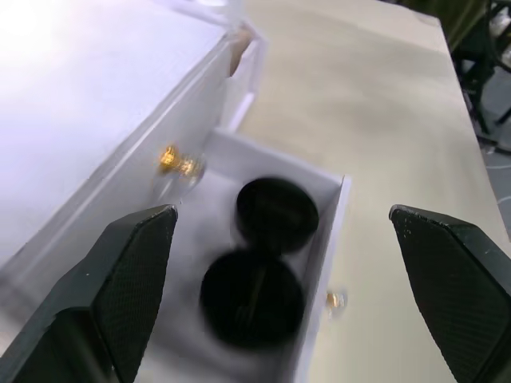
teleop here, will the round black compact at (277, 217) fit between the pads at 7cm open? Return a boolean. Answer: true
